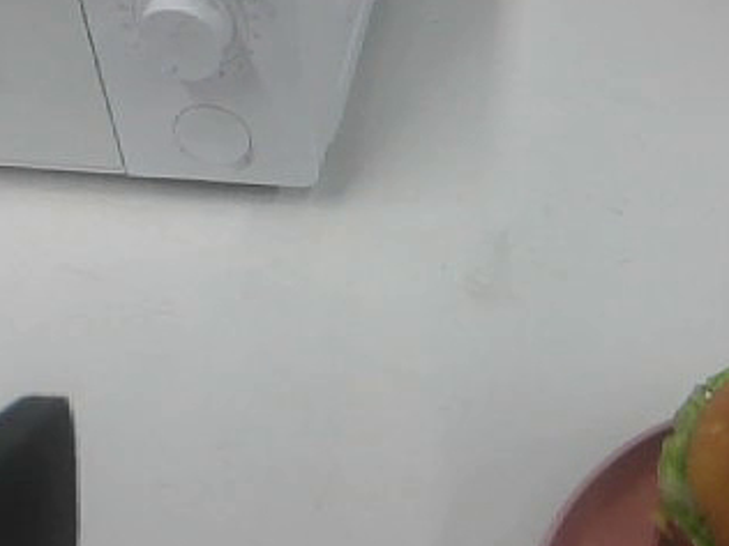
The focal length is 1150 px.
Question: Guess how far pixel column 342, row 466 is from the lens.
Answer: 0.449 m

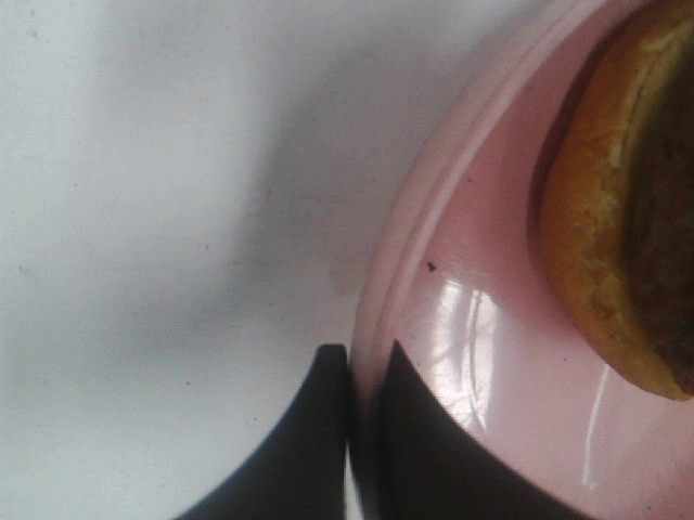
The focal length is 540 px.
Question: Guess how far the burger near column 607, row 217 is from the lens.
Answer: 0.116 m

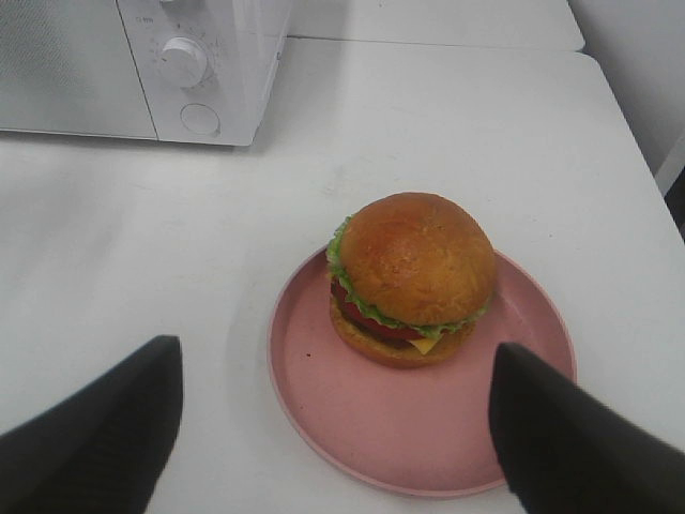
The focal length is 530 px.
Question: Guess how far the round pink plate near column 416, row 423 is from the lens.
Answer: 0.348 m

